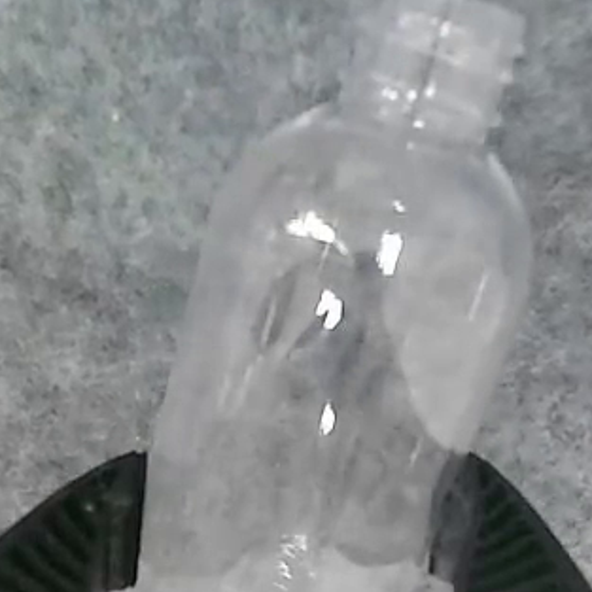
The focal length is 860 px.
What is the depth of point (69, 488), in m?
0.12
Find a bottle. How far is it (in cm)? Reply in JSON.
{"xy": [362, 284], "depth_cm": 12.2}
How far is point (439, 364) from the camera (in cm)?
12.9
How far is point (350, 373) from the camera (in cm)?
12.7
